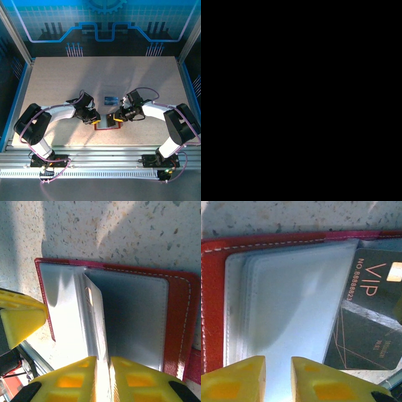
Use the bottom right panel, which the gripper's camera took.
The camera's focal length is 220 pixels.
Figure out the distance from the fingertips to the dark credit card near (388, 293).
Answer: I estimate 0.076 m.
